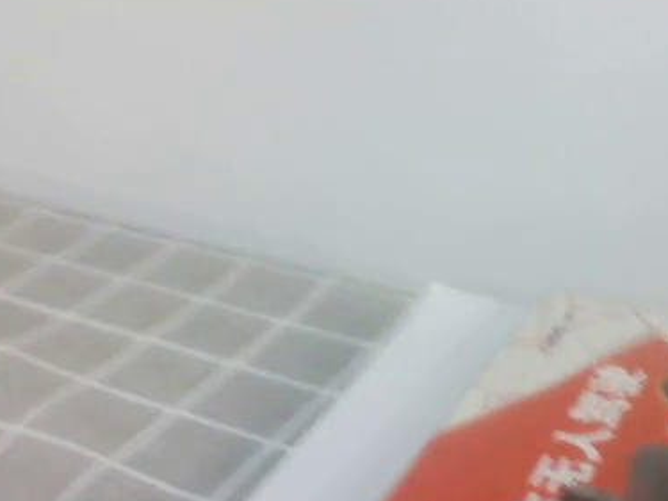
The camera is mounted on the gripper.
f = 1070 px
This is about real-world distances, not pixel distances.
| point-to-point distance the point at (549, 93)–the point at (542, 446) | 170 millimeters |
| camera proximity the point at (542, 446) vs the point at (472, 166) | The point at (542, 446) |
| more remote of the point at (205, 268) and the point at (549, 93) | The point at (205, 268) |
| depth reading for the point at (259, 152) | 528 millimeters |
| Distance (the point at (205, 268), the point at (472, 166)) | 163 millimeters |
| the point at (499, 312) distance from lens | 415 millimeters |
